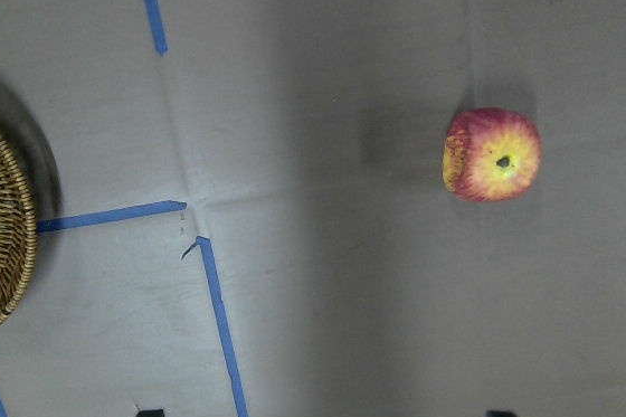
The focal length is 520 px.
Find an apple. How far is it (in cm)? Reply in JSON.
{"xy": [493, 143], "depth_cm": 35.9}
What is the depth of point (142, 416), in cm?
13.5
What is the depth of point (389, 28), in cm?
39.1
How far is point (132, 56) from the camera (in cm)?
40.2
